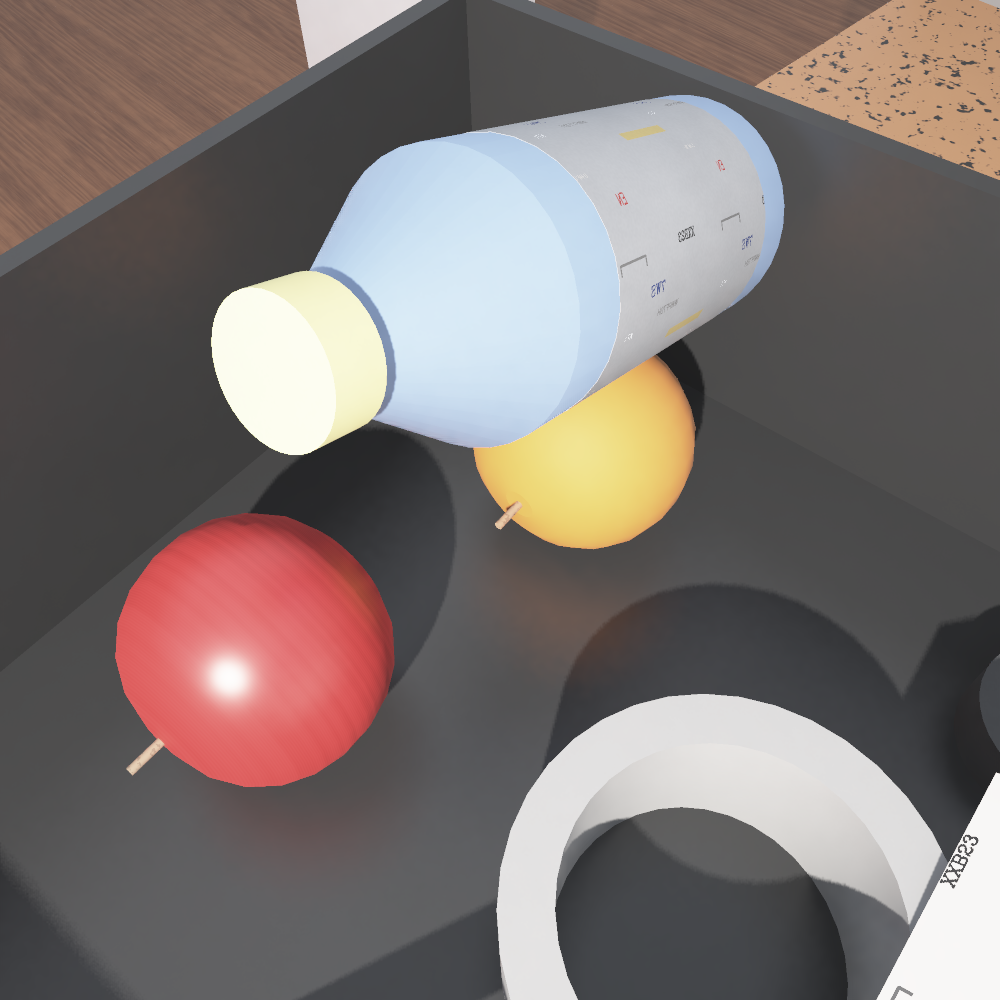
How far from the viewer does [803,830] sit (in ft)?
0.797

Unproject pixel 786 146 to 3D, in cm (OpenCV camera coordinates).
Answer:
(8.1, -10.0, 26.6)

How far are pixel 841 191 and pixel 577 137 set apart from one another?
0.327 ft

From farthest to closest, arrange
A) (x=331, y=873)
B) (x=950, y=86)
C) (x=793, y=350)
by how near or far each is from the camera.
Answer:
(x=950, y=86) > (x=793, y=350) > (x=331, y=873)

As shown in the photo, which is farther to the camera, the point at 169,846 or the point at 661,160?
the point at 169,846

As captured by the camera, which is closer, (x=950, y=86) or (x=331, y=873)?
(x=331, y=873)

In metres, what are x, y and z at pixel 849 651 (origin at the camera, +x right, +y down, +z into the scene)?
(0.109, 0.047, 0.293)

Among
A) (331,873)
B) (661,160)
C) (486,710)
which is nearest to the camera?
(661,160)

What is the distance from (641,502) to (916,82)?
0.344 metres

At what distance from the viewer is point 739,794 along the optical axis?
0.250m

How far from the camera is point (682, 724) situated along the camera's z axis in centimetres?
23.0

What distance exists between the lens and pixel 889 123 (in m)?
0.462

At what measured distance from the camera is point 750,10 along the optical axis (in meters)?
2.300

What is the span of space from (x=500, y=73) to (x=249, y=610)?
202 millimetres

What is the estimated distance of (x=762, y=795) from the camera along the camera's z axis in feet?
0.802

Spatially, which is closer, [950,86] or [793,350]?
[793,350]

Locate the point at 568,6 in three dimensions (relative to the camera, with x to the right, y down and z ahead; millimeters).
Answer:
(169, -1216, 2325)

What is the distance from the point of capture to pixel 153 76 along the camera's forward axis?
7.122ft

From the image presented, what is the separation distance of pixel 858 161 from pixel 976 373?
72mm

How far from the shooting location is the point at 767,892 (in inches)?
9.93

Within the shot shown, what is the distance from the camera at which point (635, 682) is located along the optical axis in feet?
0.946

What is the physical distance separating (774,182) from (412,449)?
6.00 inches

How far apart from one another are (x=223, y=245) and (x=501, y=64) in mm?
114
